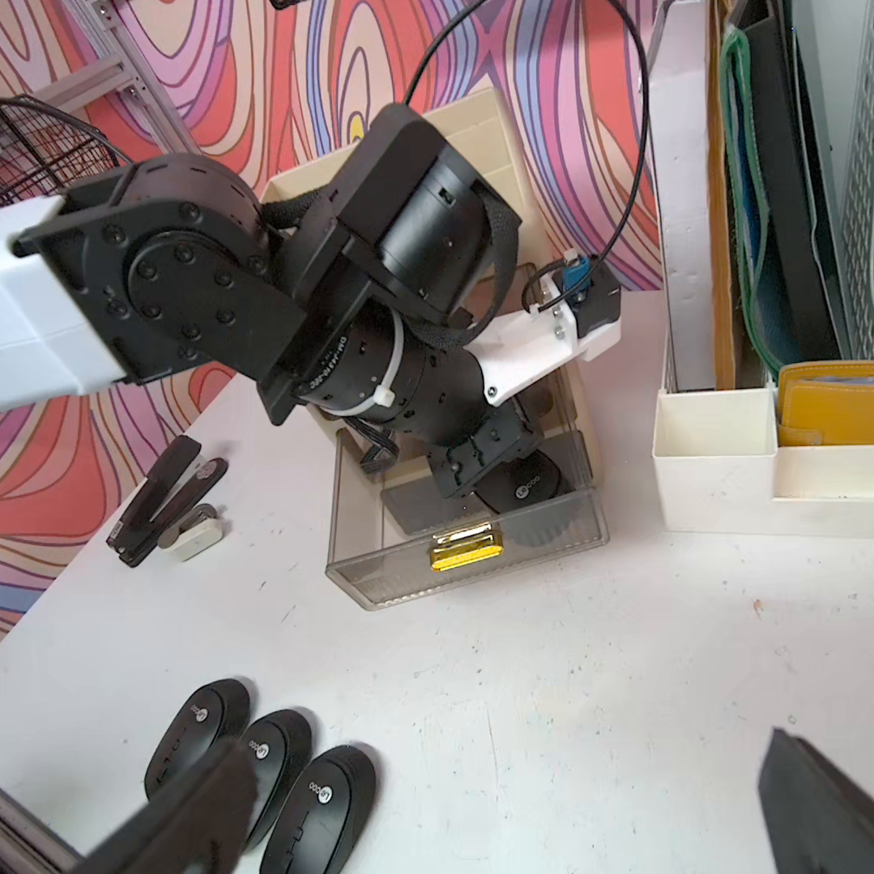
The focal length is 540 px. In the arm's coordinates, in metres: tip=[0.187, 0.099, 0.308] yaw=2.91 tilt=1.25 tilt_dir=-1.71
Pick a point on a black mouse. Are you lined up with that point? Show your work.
Black mouse: pixel (523, 485)
Going straight down, the gripper lands: below the image
Gap right in the image ≈ -0.047 m
Gap up in the image ≈ 0.228 m
Image right, in the arm's axes = (cos(yaw), sin(yaw)) = (cos(2.91), sin(2.91)) = (-0.973, 0.230)
Image up, in the arm's axes = (-sin(yaw), cos(yaw)) = (-0.230, -0.973)
Move = gap right * image right + gap up * image up = -0.047 * (-0.973, 0.230) + 0.228 * (-0.230, -0.973) = (-0.007, -0.233) m
New position = tip + move = (0.187, 0.099) + (-0.007, -0.233) = (0.180, -0.134) m
Length of the move = sqrt((-0.007)^2 + (-0.233)^2) = 0.233 m
Lined up (within 0.02 m)? 0.233 >= 0.02, so no
